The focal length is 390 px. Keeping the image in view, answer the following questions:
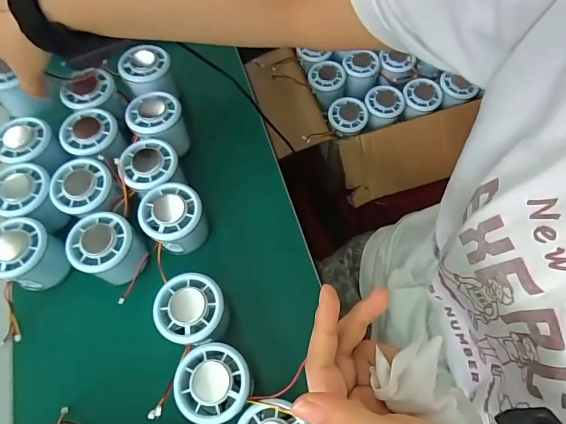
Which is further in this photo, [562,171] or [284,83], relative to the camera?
[284,83]

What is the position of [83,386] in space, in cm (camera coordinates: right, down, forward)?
(-18.6, 16.3, 36.0)

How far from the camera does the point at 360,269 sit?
0.537 m

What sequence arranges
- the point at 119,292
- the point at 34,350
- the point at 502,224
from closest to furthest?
the point at 502,224
the point at 34,350
the point at 119,292

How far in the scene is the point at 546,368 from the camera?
0.247m

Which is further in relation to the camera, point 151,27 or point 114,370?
point 114,370

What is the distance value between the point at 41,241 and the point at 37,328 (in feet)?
0.288

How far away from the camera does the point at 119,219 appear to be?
0.360 meters

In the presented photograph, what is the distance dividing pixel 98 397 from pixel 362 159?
1.441 ft

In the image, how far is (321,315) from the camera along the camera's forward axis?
0.216 meters

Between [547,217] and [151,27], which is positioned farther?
[151,27]

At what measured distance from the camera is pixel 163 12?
0.311 metres

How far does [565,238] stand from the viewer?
0.716ft

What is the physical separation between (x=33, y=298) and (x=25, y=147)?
0.499 ft

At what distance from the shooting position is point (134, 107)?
413mm

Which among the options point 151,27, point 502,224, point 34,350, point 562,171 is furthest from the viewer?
point 34,350

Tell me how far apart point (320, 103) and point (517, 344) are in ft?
1.463

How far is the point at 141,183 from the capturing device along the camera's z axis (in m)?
0.374

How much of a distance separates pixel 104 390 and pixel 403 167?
18.74 inches

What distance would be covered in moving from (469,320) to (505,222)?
12.0 cm

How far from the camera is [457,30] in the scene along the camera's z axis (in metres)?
0.238

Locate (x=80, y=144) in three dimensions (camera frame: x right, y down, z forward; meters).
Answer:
(-0.208, -0.069, 0.395)

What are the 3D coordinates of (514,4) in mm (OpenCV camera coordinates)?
(122, -110, 204)
